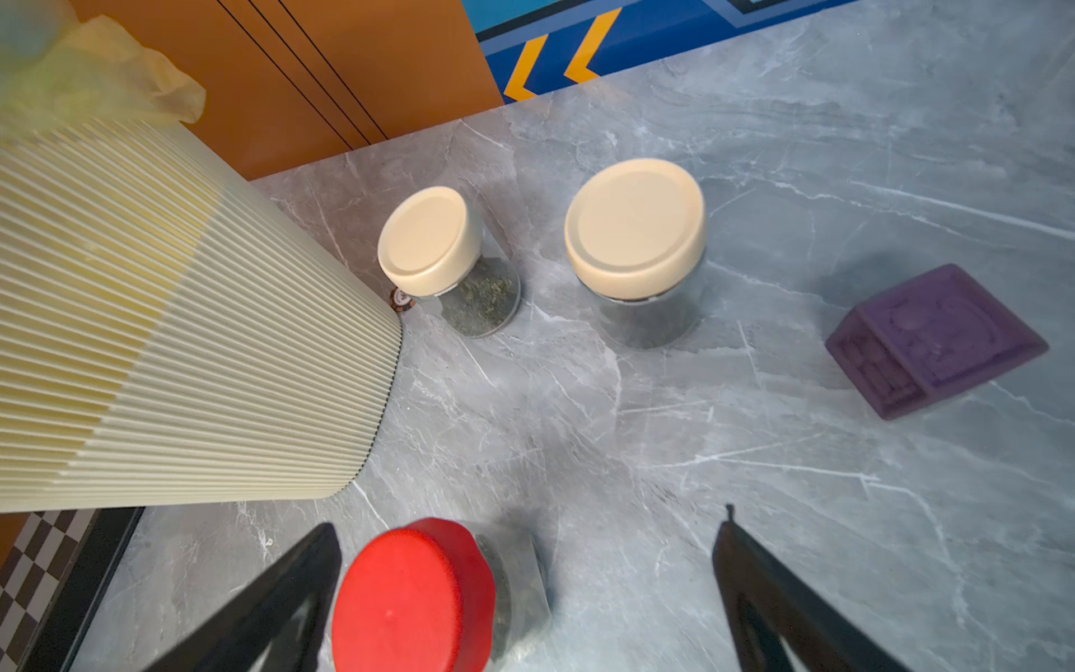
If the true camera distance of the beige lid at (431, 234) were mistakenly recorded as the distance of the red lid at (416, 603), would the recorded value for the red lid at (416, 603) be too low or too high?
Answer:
too high
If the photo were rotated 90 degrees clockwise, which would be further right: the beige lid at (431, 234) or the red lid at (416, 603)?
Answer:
the beige lid
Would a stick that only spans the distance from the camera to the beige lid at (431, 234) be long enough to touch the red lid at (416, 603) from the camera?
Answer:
yes
